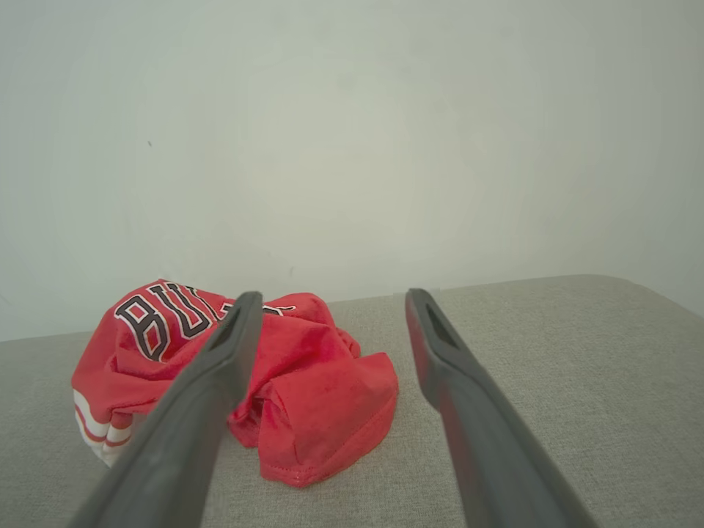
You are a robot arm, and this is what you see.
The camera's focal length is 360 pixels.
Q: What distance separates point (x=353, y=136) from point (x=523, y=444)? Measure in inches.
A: About 22.2in
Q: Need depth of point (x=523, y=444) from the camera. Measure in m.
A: About 0.062m
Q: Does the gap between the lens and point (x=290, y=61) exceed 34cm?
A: Yes
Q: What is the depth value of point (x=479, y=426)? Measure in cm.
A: About 6.7cm
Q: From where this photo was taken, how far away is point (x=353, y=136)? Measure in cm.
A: About 57.4cm
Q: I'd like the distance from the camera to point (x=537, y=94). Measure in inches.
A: About 21.6in
